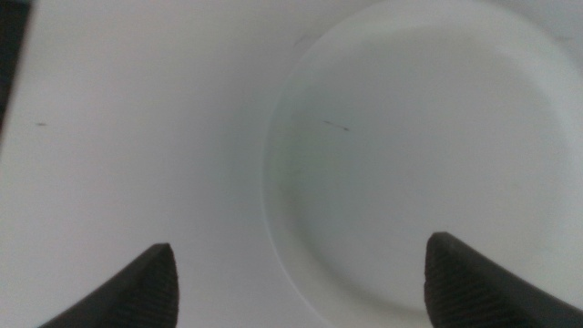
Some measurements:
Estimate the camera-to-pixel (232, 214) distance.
Roughly 214 millimeters.
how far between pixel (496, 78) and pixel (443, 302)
roughly 161 millimeters
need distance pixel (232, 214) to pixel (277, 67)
I'd say 81 millimeters.
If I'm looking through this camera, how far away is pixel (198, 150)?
Its depth is about 215 millimeters.
